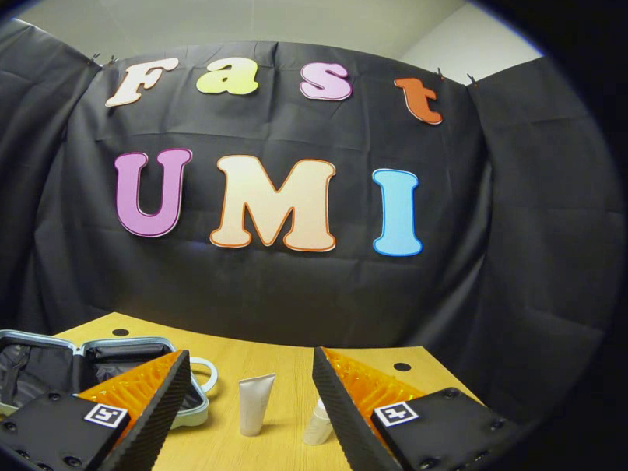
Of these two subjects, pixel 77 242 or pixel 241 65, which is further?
pixel 241 65

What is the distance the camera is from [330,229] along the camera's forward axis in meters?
0.740

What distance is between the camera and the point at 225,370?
51.0cm

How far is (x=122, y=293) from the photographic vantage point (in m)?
0.646

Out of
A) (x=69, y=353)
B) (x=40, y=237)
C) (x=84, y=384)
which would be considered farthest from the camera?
(x=40, y=237)

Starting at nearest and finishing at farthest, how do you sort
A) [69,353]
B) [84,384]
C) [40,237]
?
[84,384] < [69,353] < [40,237]

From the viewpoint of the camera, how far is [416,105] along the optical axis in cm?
92.8

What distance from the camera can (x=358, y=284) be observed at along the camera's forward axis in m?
0.724

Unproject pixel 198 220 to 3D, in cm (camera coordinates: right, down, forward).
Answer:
(-34.0, -5.3, 68.2)

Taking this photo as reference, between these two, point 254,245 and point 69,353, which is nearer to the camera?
point 69,353

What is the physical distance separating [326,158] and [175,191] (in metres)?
0.500

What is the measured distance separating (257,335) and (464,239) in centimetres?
83.2

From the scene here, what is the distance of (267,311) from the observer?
27.59 inches

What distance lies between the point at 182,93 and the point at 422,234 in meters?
1.075

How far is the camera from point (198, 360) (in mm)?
470

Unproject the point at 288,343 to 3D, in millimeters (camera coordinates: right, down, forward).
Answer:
(-66, 384, 713)

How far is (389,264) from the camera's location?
743 mm

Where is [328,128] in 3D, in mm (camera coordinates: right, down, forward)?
(73, -434, 830)

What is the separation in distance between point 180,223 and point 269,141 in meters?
0.428

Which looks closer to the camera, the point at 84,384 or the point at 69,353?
the point at 84,384

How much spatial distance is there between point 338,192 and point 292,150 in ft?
0.717

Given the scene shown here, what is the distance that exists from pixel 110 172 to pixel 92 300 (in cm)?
56.2

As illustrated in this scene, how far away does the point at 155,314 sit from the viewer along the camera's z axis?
2.185ft
